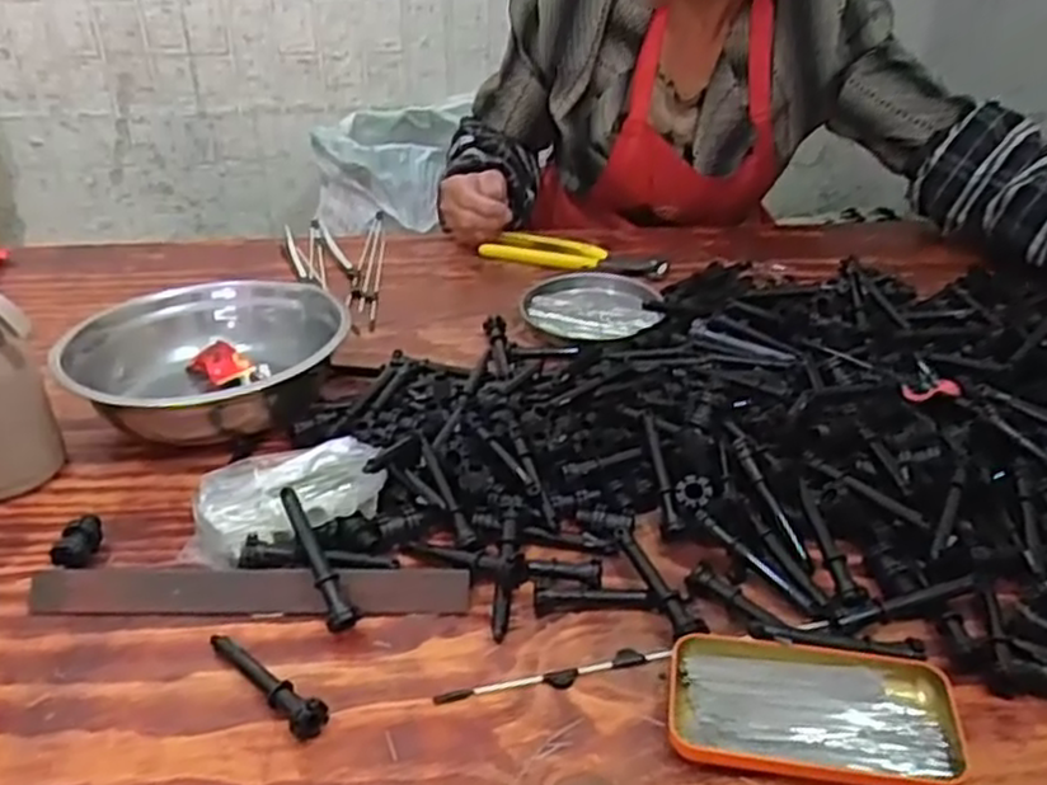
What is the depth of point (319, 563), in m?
0.539
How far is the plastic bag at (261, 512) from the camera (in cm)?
59.4
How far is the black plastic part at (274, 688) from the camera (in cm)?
49.7
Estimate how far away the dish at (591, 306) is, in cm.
86.7
